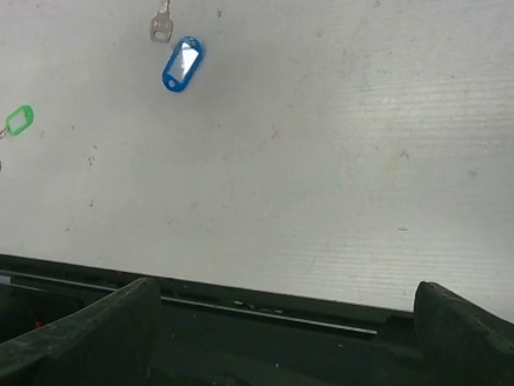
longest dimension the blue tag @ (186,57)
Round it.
Approximately 0.05 metres
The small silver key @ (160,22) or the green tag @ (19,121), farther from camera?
The green tag
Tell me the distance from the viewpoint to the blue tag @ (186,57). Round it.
Approximately 0.38 metres
